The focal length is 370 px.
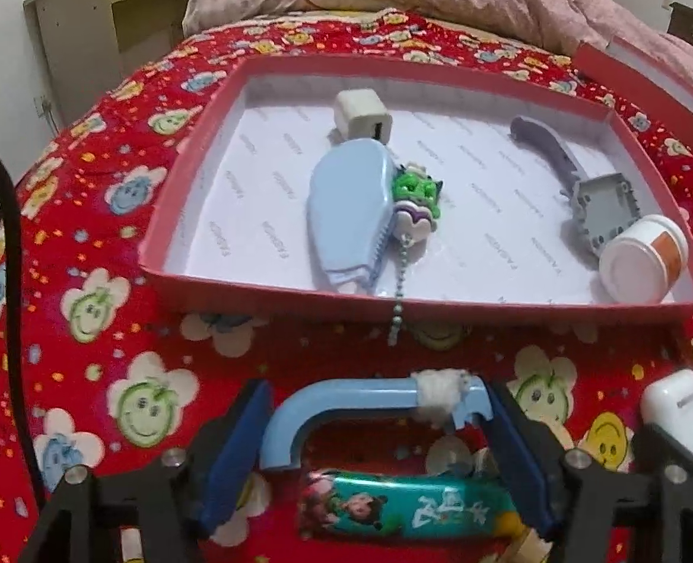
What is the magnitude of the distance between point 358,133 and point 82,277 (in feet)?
0.55

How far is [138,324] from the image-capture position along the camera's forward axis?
142 millimetres

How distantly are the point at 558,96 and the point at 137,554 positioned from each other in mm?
357

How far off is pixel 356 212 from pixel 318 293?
0.05 m

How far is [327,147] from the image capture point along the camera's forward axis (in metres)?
0.20

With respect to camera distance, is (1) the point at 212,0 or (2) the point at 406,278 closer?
(2) the point at 406,278

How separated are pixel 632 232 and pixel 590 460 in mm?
127

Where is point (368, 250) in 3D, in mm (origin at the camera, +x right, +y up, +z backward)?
(8, 12, -136)

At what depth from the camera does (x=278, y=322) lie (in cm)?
14.5

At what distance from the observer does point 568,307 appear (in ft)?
0.38

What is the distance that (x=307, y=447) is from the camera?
0.397 feet

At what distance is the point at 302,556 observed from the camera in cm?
10.0

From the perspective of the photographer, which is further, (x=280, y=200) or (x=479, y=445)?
(x=280, y=200)

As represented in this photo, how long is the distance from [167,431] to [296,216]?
0.11 metres

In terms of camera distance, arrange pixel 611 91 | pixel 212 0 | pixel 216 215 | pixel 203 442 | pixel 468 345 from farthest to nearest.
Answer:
pixel 212 0 > pixel 611 91 > pixel 216 215 > pixel 468 345 > pixel 203 442

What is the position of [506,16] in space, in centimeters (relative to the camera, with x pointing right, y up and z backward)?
(31.8, 55.3, -54.9)

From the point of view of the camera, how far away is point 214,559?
0.10 m

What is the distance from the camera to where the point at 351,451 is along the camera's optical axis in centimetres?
12.1

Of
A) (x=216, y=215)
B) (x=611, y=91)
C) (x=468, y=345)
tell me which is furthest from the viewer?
(x=611, y=91)

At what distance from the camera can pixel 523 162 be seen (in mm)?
203

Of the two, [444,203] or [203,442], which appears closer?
[203,442]

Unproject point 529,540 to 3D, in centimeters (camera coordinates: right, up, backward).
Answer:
(6.2, -9.1, -9.1)

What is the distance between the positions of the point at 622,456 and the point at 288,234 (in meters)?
0.19
